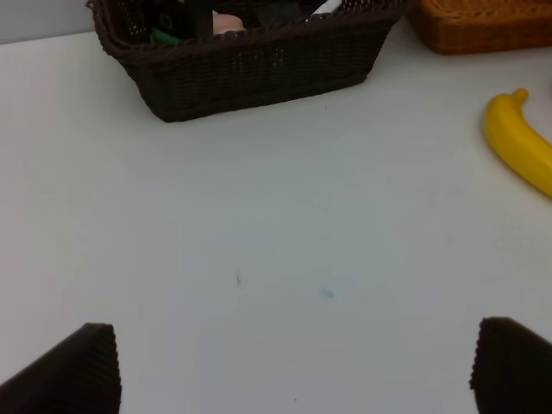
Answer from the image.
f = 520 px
Does the robot need to move its hand up or down, as its camera sees things, to point at the dark basket @ [251, 65]?
Answer: up
what's the side-to-side gap from the fingers to the banana @ [522, 142]
In mm, please.
Answer: right: 196
From the fingertips, how far forward (along the gripper axis) is the dark basket @ [251, 65]? In mm, please. Digits only.
Answer: 369
Along the approach axis only, how far from the fingertips to the banana @ [522, 142]? In mm, please. Digits only.
Answer: 316
